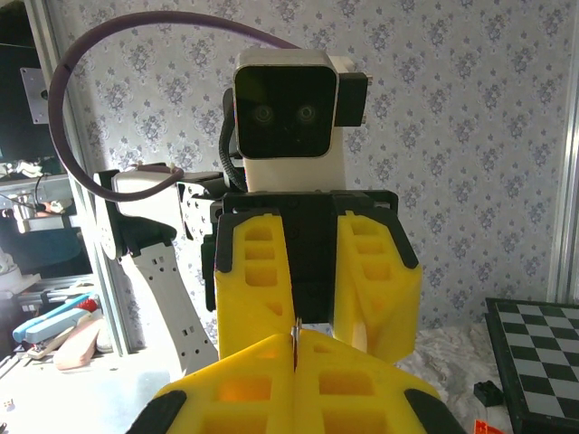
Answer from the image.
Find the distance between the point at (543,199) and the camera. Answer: 79 cm
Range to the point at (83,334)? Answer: 83 cm
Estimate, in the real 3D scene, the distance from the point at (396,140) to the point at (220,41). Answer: 40 cm
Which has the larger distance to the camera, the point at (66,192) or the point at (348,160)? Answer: The point at (66,192)
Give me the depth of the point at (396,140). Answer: 73 cm
